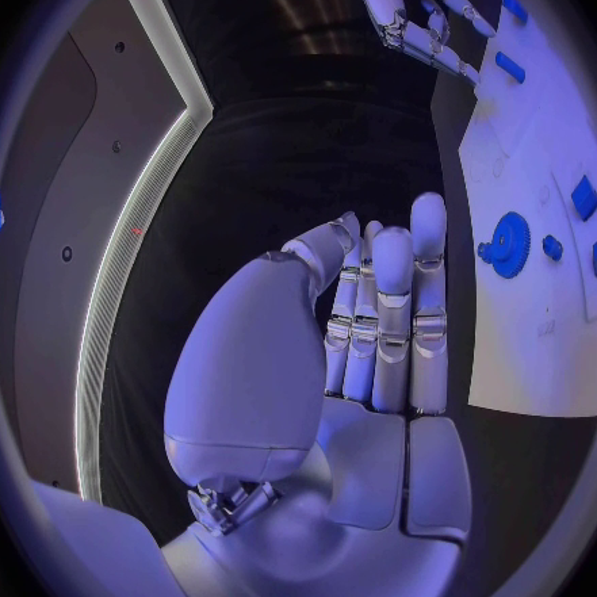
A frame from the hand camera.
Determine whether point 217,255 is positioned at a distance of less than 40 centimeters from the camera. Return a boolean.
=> False
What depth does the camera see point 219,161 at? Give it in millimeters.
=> About 927 millimeters.
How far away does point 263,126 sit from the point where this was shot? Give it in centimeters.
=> About 93.4 centimeters.
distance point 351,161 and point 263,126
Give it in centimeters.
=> About 60.1 centimeters.
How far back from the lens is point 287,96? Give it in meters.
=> About 0.983 meters.
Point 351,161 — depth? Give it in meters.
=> About 0.753 meters.
